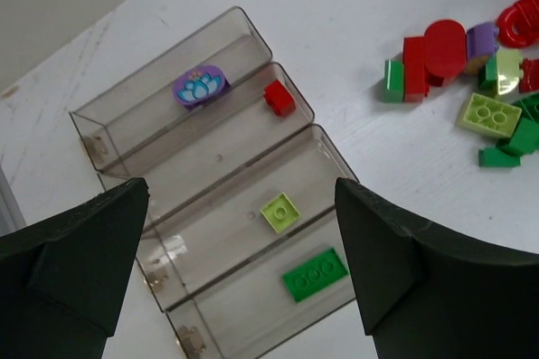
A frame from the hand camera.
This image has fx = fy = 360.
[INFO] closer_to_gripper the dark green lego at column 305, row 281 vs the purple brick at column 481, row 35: The dark green lego.
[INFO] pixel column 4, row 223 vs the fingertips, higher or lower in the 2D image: Lower.
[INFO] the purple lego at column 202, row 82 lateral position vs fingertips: Left 5.1 cm.
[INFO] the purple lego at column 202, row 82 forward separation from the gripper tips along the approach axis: 23.1 cm.
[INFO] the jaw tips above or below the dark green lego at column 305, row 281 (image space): Above.
